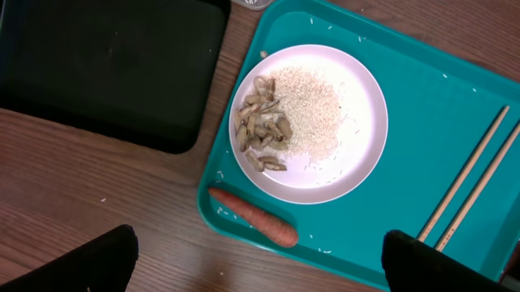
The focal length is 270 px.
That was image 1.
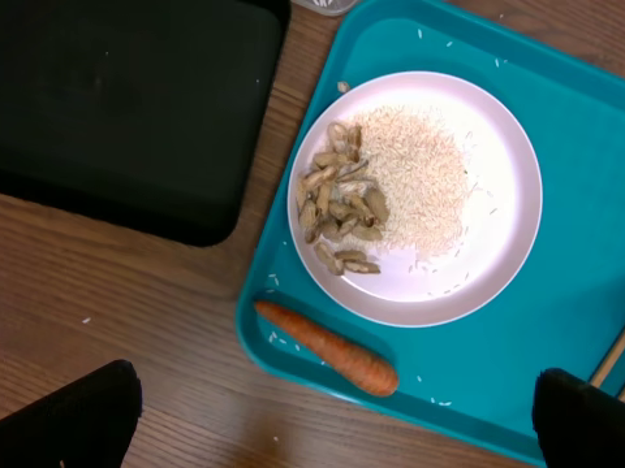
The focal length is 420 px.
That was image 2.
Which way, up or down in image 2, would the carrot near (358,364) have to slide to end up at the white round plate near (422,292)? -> Up.
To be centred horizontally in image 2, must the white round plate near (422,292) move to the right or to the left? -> Left.
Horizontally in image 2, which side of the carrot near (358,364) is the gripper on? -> Left.
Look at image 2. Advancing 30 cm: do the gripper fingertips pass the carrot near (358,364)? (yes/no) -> Yes.
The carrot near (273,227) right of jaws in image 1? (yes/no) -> Yes.
